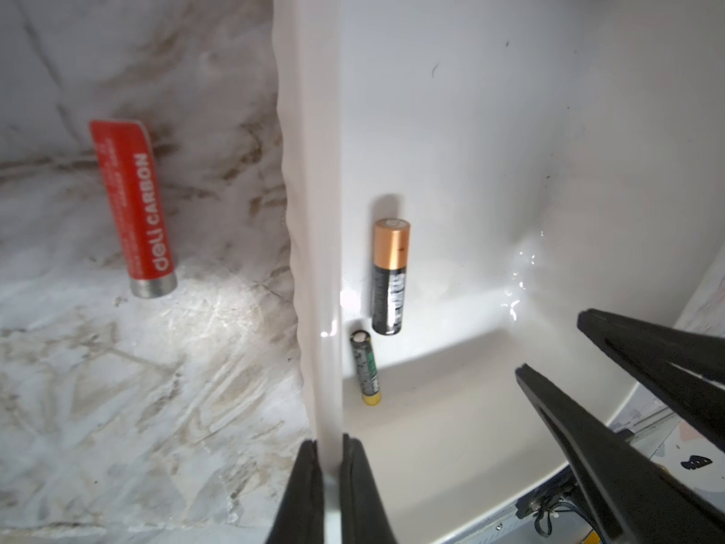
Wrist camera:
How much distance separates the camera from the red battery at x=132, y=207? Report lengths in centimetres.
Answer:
~8.1 centimetres
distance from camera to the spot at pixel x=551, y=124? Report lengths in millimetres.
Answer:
~152 millimetres
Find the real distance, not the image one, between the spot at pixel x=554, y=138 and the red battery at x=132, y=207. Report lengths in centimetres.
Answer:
~17.8 centimetres
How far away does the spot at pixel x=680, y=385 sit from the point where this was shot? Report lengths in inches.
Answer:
~4.5 inches
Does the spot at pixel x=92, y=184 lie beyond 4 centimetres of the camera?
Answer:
yes
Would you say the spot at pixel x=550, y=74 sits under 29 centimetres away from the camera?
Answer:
yes
